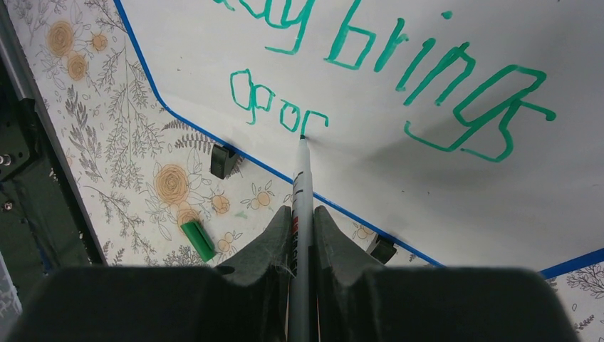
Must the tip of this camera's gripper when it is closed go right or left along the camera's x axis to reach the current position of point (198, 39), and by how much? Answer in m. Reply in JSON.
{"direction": "left", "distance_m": 0.061}

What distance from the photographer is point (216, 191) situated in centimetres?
28.8

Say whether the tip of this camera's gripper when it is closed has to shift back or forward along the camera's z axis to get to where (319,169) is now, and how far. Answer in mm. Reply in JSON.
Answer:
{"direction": "forward", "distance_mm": 60}

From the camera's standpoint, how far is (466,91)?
0.118 meters

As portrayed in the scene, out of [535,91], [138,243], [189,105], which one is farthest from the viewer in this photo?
[138,243]

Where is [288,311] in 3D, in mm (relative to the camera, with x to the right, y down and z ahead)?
(-5, 44, 98)

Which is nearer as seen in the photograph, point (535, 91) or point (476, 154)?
point (535, 91)

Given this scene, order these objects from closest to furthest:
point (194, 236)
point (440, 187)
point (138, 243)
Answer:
point (440, 187), point (194, 236), point (138, 243)

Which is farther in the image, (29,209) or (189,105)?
(29,209)

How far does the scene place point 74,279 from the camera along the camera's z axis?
0.033 metres

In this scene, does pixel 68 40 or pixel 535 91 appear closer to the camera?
pixel 535 91

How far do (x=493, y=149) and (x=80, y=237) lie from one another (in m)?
0.393

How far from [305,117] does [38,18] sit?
374mm

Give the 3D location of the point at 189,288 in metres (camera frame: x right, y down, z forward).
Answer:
(-0.012, 0.012, 0.033)

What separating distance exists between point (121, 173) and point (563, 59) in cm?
35.3

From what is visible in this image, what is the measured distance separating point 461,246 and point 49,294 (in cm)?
20.2

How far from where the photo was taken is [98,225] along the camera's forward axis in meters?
0.329

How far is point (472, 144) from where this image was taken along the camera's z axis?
134 mm

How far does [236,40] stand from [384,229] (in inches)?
6.11

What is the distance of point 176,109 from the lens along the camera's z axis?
257 millimetres

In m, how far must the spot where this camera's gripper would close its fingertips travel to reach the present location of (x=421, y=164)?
0.065

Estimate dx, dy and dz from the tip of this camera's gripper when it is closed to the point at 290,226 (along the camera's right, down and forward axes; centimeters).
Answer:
(-0.5, 0.2, -2.9)

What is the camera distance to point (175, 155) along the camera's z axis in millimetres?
299

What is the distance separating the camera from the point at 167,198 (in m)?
0.303

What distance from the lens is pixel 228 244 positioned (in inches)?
11.24

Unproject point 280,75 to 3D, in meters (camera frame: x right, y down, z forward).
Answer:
(-0.013, -0.052, 0.163)

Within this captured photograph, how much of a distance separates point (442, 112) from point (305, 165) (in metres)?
0.069
